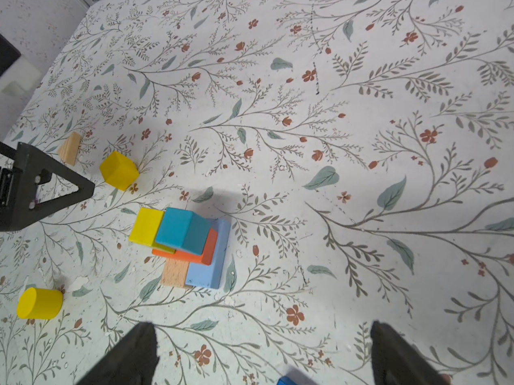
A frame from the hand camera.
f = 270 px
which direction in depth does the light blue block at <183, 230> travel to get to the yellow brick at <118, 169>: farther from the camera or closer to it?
farther

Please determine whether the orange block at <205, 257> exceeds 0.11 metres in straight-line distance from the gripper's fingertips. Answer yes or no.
yes

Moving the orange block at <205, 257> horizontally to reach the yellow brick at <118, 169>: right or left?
left

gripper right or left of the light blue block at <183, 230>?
right

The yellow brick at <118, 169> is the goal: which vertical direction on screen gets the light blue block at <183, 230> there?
up

